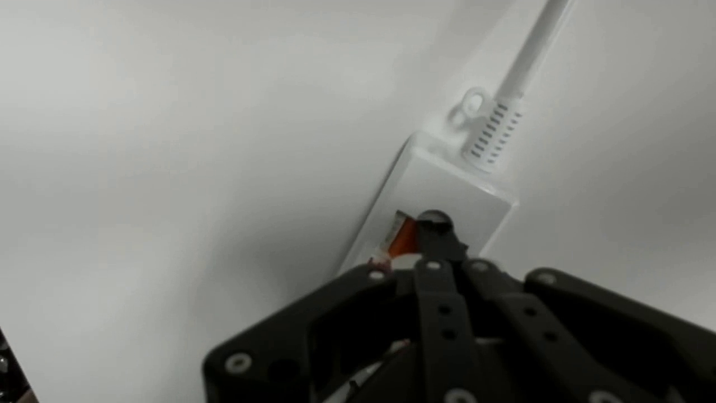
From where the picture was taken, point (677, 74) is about 6.5 inches away.
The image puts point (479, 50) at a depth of 7.0 inches.
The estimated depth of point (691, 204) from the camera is 7.1 inches.
